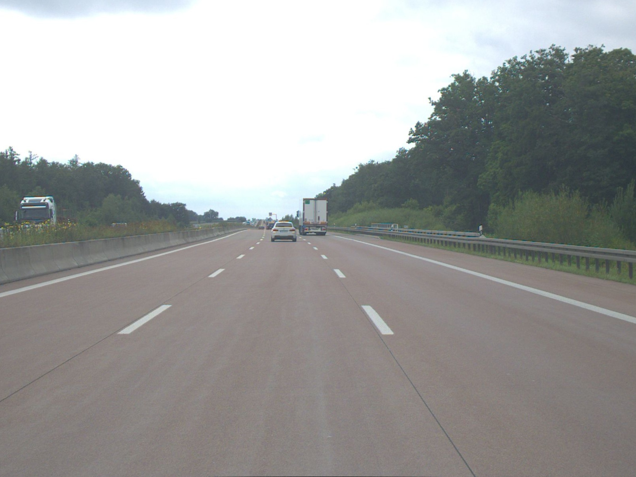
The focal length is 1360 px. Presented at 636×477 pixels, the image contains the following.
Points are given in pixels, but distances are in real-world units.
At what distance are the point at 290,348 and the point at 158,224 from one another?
5171 centimetres

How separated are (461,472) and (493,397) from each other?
3636mm

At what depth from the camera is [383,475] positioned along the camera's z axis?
26.6 ft

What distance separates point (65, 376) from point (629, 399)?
529 cm

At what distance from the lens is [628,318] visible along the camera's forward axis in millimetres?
21044

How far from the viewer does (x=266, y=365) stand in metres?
14.2

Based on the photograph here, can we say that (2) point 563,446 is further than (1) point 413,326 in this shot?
No

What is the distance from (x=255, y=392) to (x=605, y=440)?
365 centimetres

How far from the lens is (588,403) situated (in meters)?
11.3

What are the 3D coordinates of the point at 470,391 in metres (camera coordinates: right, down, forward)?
(1.36, 1.36, 12.19)

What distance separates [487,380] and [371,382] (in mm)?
1180

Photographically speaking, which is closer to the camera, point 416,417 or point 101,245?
point 416,417

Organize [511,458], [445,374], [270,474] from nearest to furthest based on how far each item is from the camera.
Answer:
[270,474] < [511,458] < [445,374]

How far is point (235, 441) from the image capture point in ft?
30.7

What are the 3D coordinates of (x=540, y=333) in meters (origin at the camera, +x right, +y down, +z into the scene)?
(3.01, 1.27, 18.41)

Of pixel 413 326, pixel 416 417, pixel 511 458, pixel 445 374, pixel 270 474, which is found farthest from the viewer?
pixel 413 326

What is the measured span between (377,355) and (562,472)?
7051 millimetres

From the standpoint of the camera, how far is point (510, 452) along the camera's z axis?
899 cm

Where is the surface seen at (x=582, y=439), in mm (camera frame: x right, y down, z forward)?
(1854, 1402, 9559)

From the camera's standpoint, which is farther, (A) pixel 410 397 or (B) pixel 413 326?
(B) pixel 413 326

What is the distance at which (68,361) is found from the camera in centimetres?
1437

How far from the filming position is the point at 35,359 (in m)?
14.6

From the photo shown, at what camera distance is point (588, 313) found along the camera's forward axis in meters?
22.3
